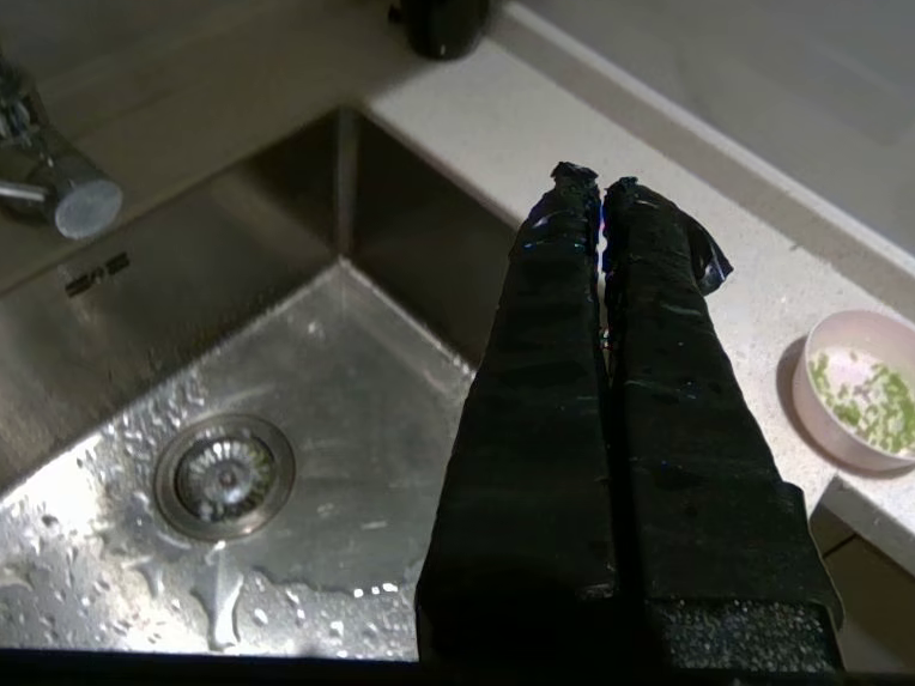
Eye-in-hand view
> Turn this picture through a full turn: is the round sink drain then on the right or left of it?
Left
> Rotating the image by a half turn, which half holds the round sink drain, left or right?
Right
